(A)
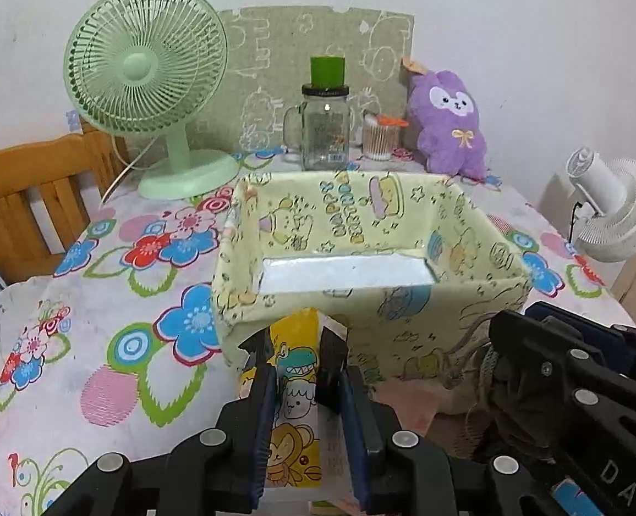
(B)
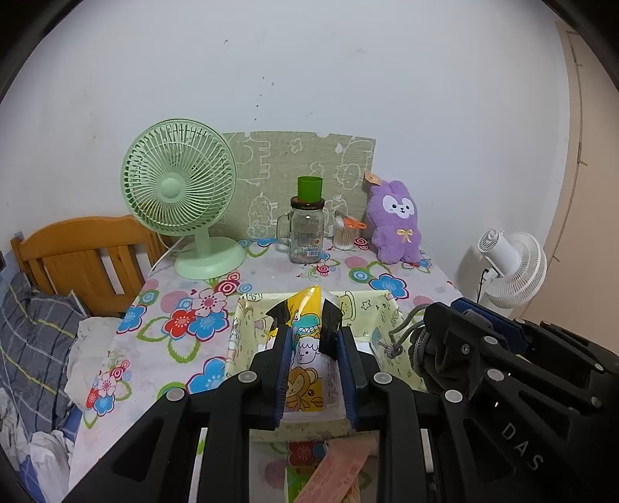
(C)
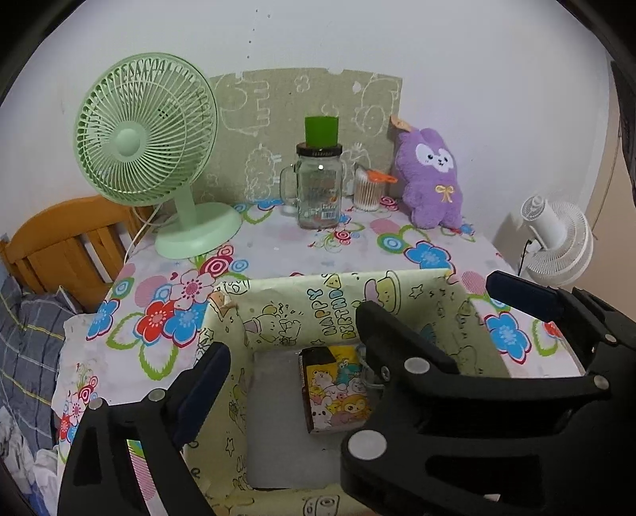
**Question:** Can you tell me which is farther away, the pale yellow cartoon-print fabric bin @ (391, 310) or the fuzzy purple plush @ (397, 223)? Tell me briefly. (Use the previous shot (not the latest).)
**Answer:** It's the fuzzy purple plush.

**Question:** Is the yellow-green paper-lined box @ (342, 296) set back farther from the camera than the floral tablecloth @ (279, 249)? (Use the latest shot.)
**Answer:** no

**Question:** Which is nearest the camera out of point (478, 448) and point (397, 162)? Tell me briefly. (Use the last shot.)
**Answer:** Looks like point (478, 448).

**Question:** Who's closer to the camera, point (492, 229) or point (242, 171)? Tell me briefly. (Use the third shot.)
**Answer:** It's point (242, 171).

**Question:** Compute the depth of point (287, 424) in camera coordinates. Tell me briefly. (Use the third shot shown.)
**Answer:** The depth is 17.8 cm.

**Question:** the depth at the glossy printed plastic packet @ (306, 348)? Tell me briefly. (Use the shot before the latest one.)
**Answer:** Estimated at 11.2 cm.

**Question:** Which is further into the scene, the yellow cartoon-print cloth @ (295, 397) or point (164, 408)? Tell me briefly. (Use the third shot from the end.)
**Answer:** Point (164, 408).

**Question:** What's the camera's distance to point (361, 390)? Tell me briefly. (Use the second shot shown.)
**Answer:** 7.3 cm.

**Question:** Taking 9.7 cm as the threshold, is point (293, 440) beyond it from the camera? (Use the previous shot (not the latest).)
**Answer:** yes

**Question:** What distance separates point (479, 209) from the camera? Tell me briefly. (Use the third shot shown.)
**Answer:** Approximately 59.1 cm.

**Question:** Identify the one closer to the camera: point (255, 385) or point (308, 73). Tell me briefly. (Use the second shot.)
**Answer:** The closer one is point (255, 385).

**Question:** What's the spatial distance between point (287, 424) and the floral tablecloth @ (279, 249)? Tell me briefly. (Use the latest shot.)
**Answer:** My estimate is 25.8 cm.

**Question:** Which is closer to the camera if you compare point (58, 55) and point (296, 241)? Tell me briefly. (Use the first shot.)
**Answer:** The closer one is point (296, 241).

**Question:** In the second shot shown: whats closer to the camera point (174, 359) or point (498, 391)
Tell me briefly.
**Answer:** Point (498, 391) is closest.

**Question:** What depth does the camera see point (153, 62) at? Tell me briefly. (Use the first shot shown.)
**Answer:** Depth: 31.3 cm.

